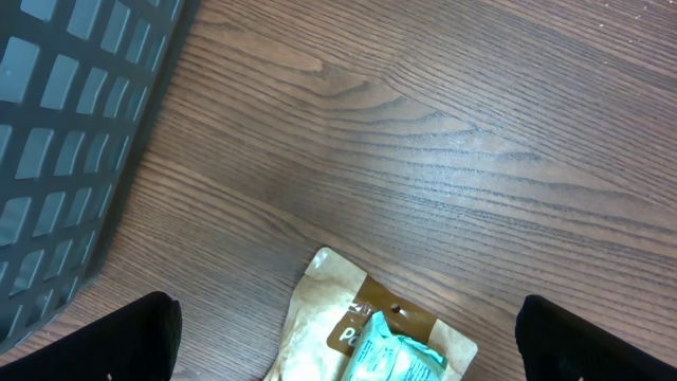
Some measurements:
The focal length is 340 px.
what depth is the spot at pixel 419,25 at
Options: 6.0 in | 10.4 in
10.4 in
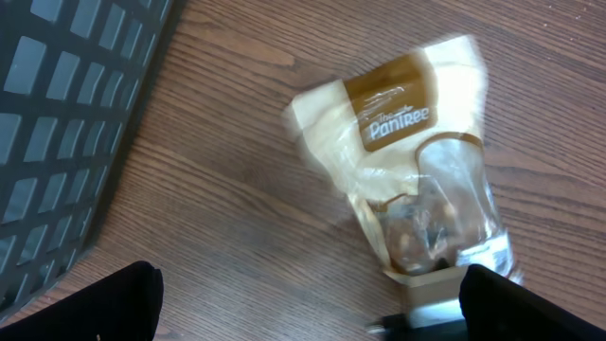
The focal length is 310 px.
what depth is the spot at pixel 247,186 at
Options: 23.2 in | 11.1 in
11.1 in
